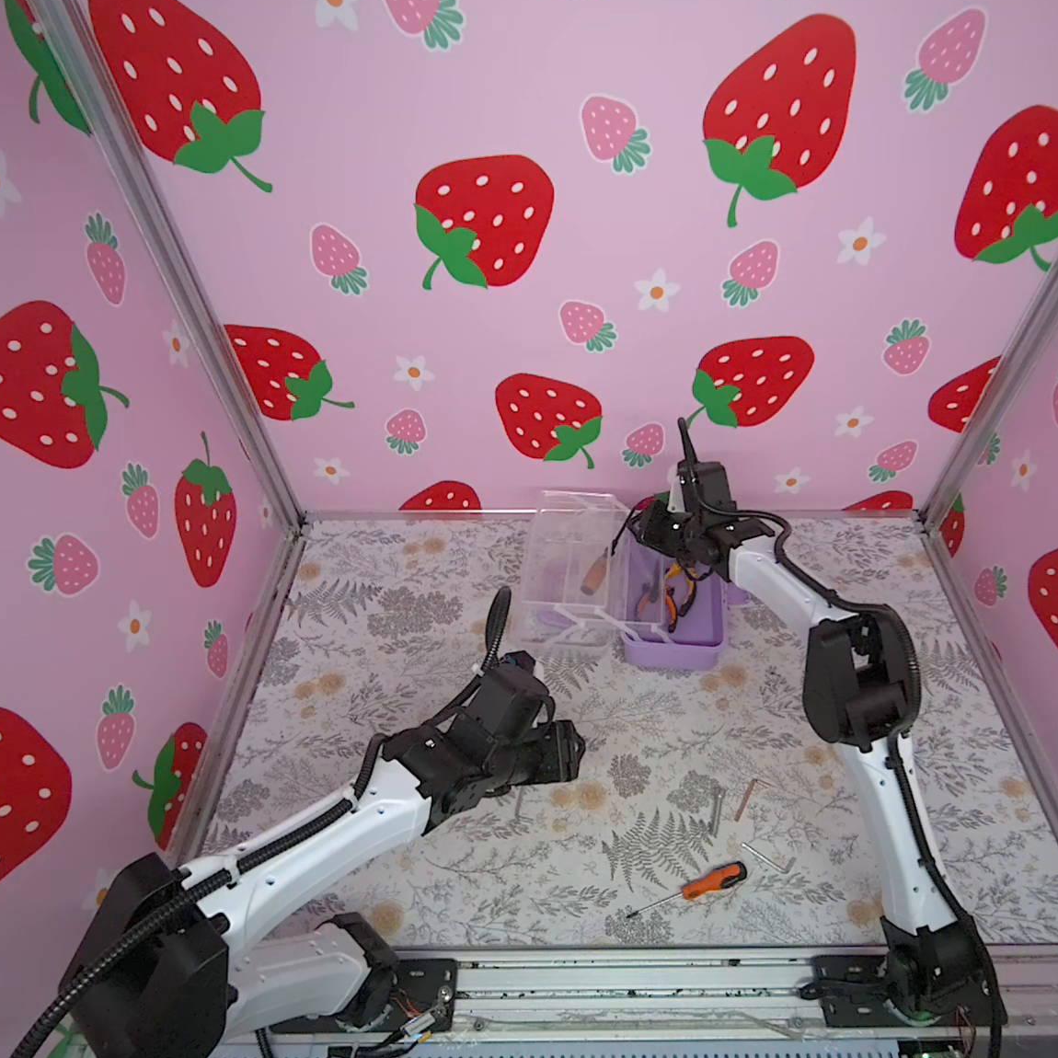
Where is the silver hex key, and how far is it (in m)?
(753, 851), 0.857 m
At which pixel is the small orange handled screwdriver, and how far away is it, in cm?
(737, 871), 82.5 cm
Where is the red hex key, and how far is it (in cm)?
(741, 810), 89.4 cm
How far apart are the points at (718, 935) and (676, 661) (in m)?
0.379
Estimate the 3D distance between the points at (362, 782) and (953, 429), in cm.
109.9
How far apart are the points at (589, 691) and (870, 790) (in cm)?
44.1
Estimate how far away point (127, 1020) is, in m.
0.418
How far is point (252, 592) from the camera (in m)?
1.175
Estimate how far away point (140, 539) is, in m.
0.854
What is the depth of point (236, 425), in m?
1.074
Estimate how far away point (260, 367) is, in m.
1.036
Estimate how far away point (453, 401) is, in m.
1.102
